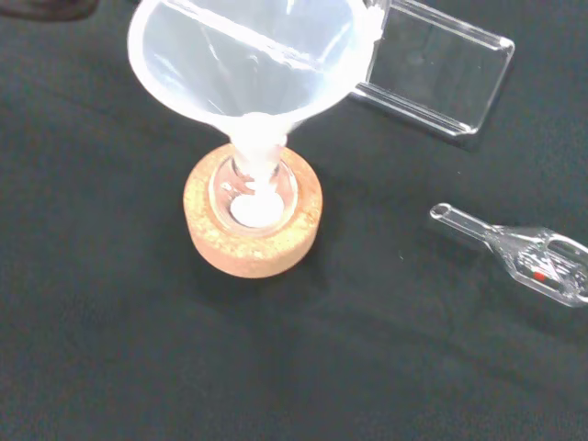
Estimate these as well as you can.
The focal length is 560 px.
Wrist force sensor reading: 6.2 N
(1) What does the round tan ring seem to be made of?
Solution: Cork
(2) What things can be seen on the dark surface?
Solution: A funnel, a cork ring holding a clear vessel, a clear rectangular item, and a clear piece with a narrow tube
(3) At what distance from the camera does the spot seen at (258, 195) appear, in inches? Round it.
Solution: 12
(4) Which one is more in the foreground, point (545, 142) or point (243, 349)?
Solution: point (243, 349)
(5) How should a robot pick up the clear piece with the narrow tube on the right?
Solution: Grip it gently and avoid squeezing or knocking its narrow tube, since it looks fragile.
(6) What's the depth of point (355, 195) in this frame, in inches? Round it.
Solution: 14
(7) the depth at point (25, 379), in inches? Round it.
Solution: 11
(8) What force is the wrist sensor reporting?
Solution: 6.2 N
